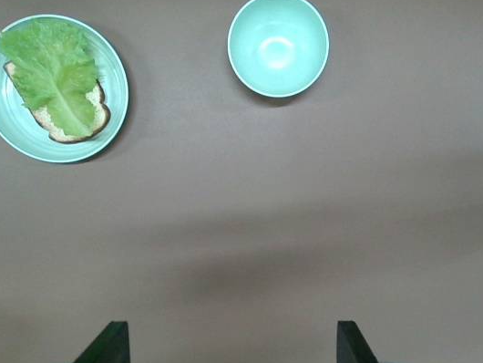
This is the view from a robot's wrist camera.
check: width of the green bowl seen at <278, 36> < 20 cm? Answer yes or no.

yes

